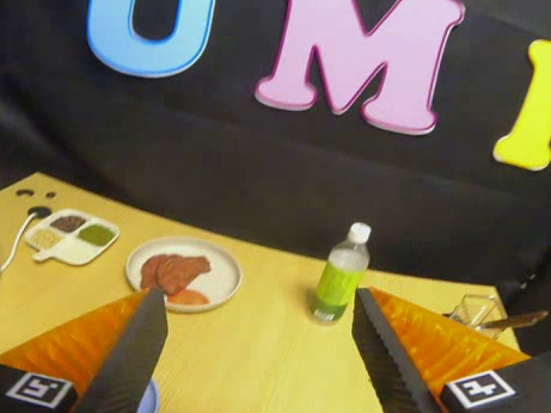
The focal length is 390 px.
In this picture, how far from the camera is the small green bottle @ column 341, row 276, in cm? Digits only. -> 55.6
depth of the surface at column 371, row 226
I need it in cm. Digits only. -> 81.8
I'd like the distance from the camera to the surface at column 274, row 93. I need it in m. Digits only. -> 0.706
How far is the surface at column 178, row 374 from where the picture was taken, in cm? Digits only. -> 47.4
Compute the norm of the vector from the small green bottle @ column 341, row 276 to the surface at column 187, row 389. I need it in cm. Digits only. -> 28.1
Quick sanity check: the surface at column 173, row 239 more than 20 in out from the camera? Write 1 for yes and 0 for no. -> 1
